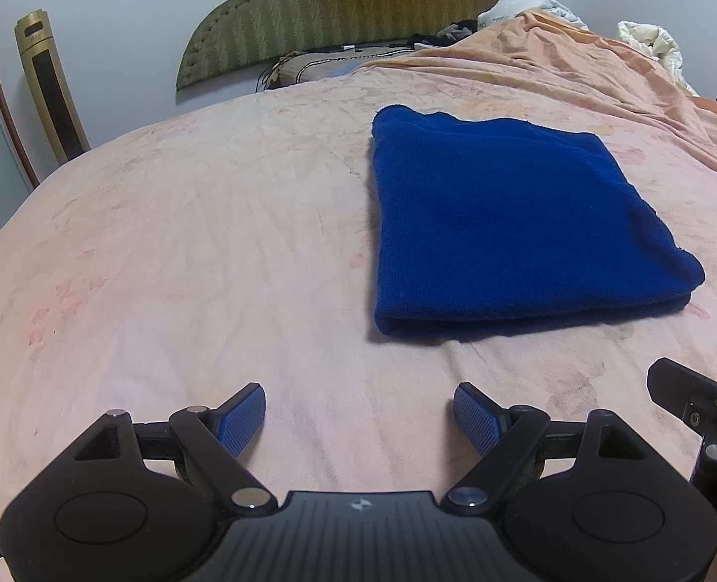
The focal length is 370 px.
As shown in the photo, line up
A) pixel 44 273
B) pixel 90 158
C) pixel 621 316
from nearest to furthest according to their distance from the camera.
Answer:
pixel 621 316
pixel 44 273
pixel 90 158

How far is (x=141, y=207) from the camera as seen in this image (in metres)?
0.34

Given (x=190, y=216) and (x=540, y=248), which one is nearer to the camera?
(x=540, y=248)

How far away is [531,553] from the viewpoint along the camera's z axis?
42 millimetres

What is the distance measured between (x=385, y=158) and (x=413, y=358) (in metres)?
0.16

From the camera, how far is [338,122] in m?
0.44

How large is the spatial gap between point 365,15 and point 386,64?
88.5 centimetres

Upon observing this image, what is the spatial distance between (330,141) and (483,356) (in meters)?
0.31

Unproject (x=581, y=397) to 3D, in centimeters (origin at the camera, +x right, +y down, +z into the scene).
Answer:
(10.5, 4.9, 14.6)

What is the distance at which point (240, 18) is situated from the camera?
106.1 centimetres

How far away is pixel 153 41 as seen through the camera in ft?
3.25

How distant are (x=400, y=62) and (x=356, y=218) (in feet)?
1.84

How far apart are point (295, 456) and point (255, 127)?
45.7 centimetres

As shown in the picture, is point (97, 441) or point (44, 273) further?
point (44, 273)

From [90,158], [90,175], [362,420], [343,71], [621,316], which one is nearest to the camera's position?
[362,420]

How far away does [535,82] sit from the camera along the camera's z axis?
1.571 ft

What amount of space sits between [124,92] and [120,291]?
52.49 inches

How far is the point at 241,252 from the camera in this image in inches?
10.01

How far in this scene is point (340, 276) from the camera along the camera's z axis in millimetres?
225

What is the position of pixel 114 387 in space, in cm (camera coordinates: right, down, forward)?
(-14.1, 5.5, 17.6)

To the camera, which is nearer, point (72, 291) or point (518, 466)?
point (518, 466)

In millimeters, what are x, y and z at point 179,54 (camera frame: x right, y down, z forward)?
(-675, -900, 1074)

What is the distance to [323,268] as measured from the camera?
232 mm
